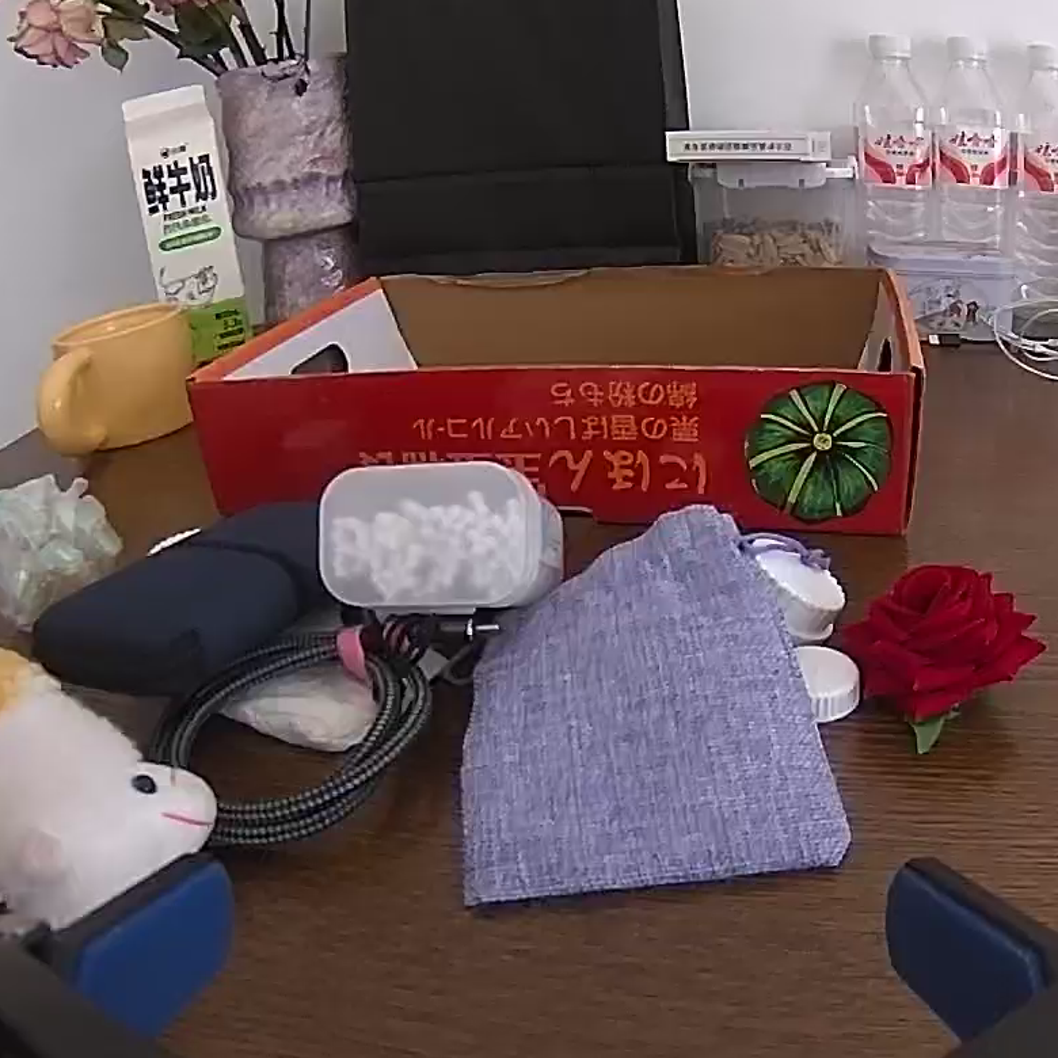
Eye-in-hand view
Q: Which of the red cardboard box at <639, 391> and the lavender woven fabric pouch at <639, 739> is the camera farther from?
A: The red cardboard box
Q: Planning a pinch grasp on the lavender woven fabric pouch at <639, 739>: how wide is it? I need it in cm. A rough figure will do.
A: 9cm
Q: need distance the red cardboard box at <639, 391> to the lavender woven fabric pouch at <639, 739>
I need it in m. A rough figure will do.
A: 0.17m
